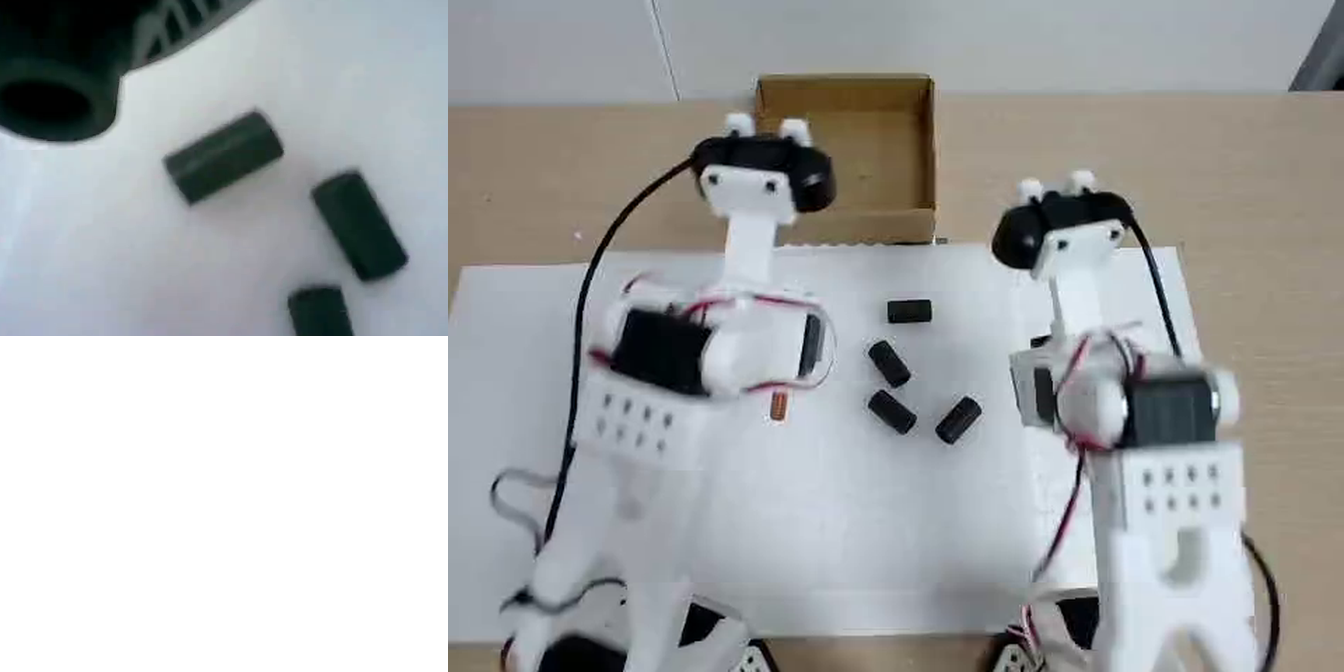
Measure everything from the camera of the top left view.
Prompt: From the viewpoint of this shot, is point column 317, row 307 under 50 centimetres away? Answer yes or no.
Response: yes

